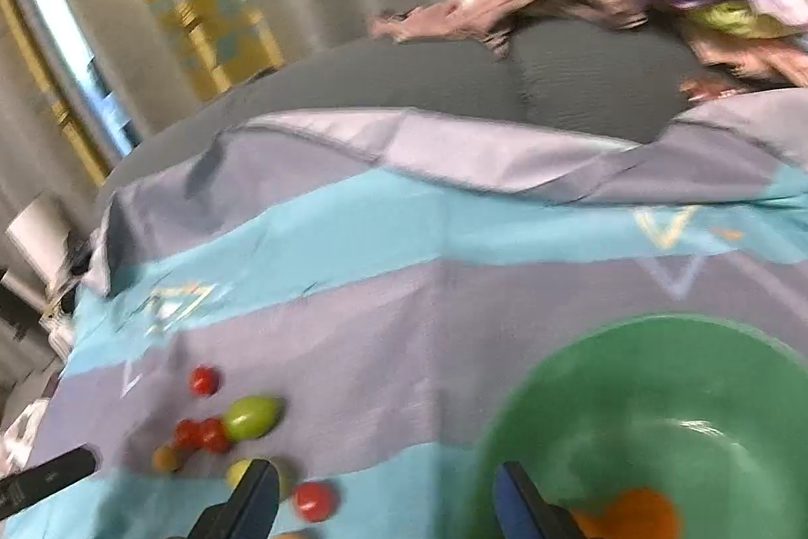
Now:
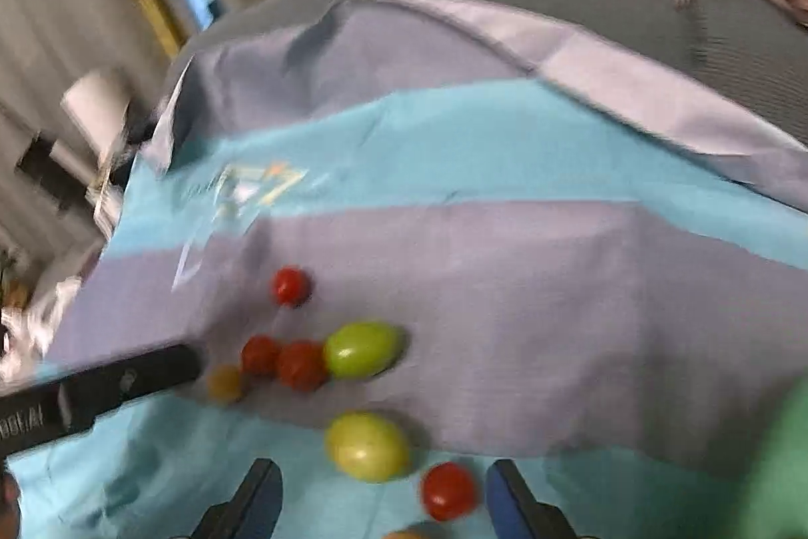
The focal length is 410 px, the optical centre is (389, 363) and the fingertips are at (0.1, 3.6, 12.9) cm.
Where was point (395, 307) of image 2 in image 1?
[278, 381]
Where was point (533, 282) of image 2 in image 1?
[370, 341]
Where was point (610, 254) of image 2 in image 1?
[422, 306]
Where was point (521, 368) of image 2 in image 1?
[363, 406]
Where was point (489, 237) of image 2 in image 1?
[337, 314]
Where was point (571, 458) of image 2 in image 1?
[393, 462]
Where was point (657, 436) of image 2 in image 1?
[464, 431]
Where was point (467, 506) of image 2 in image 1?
[332, 510]
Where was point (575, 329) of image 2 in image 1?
[398, 369]
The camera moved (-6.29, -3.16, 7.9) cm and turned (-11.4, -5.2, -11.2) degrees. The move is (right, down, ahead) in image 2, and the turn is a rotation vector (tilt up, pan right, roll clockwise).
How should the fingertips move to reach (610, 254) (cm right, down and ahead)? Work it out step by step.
Same point in image 1: (422, 306)
Lens distortion: too large to triangulate
Estimated depth ~ 20.5 cm
Right of the camera ~ 12.7 cm
Down from the camera ~ -6.2 cm
From the fingertips = (right, down, depth) - fingertips = (12.7, -6.2, 20.5) - (0.1, 3.6, 12.9) = (12.6, -9.8, 7.6) cm
Between the fingers? no
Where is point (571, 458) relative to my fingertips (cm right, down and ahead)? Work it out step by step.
Same point in image 1: (393, 462)
Lens distortion: too large to triangulate
Estimated depth ~ 16.7 cm
Right of the camera ~ 8.1 cm
Down from the camera ~ 4.3 cm
From the fingertips = (right, down, depth) - fingertips = (8.1, 4.3, 16.7) - (0.1, 3.6, 12.9) = (8.0, 0.7, 3.8) cm
Between the fingers? no
